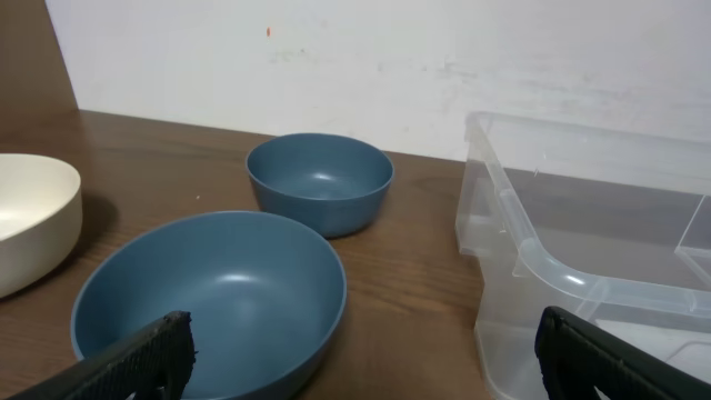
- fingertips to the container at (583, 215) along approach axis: 31.5 cm
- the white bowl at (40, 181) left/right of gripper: left
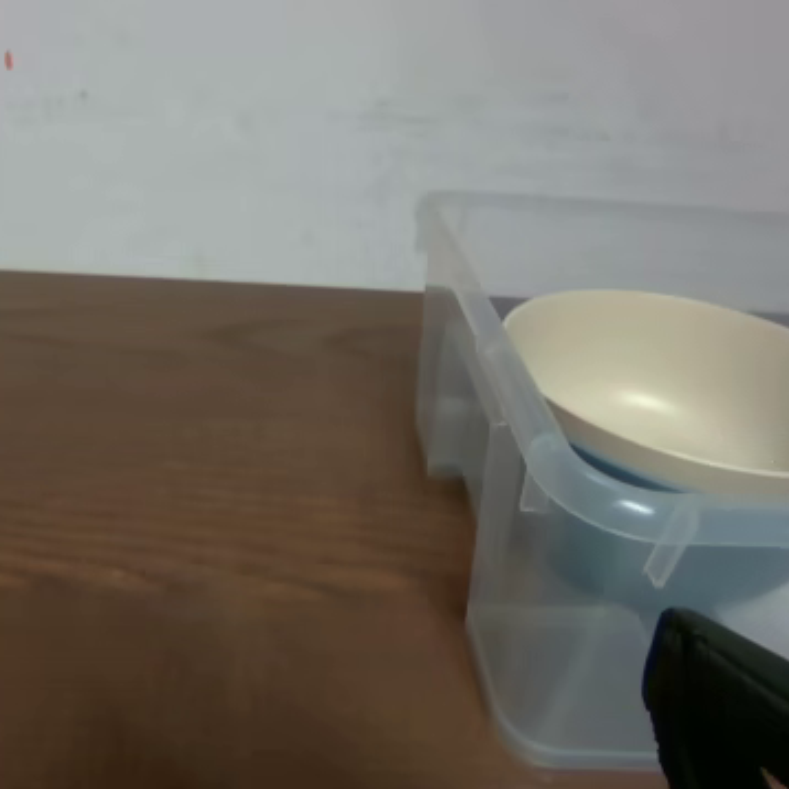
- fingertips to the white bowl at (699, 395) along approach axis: 26.5 cm
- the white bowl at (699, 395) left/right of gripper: right
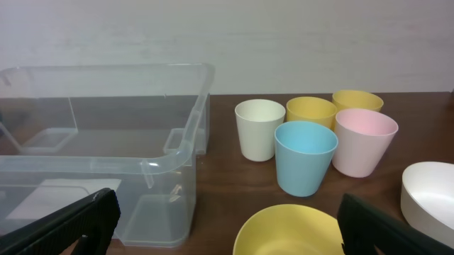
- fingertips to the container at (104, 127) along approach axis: 34.7 cm
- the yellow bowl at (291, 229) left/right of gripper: right
